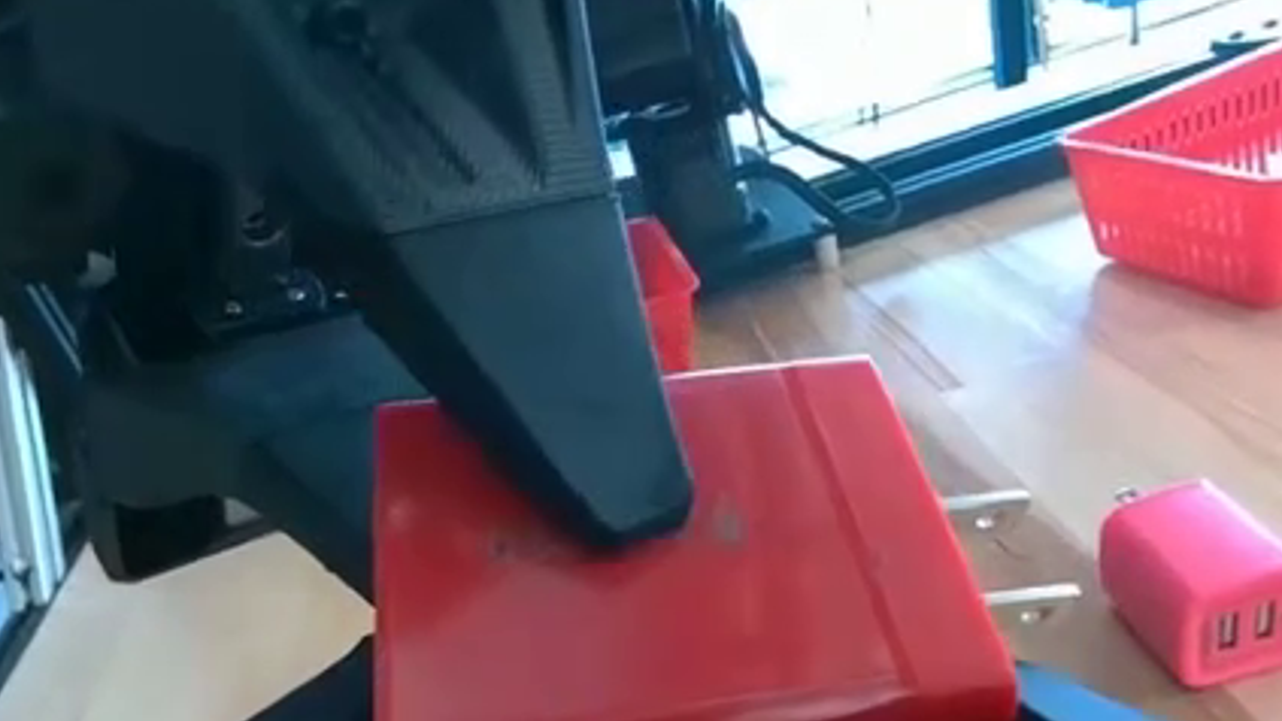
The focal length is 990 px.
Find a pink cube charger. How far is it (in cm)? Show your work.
Pixel: (1207, 583)
Edges: (1147, 643), (1263, 527)
Apparent size = √((1263 - 1147)² + (643 - 527)²) = 164 px
Real size ≈ 3.8 cm
Distance = focal length × real size / apparent size = 990 × 3.8 / 164 = 22.9 cm
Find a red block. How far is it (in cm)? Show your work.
Pixel: (737, 683)
Edges: (377, 647), (967, 574)
Apparent size = √((967 - 377)² + (647 - 574)²) = 594 px
Real size ≈ 5.5 cm
Distance = focal length × real size / apparent size = 990 × 5.5 / 594 = 9.2 cm
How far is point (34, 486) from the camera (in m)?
0.482
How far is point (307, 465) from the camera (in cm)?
13.5
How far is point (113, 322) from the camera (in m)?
0.143
